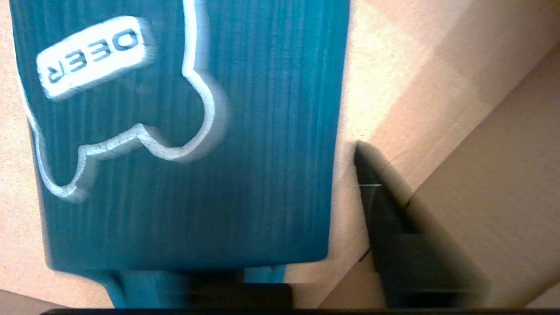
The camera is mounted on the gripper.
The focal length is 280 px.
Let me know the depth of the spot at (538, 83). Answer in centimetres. 10.7
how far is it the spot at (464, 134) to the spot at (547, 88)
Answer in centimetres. 3.1
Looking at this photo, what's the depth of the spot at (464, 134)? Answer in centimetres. 11.8
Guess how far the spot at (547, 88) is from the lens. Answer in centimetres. 10.5
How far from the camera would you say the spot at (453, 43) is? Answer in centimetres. 10.4
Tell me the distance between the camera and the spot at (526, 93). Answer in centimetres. 10.9
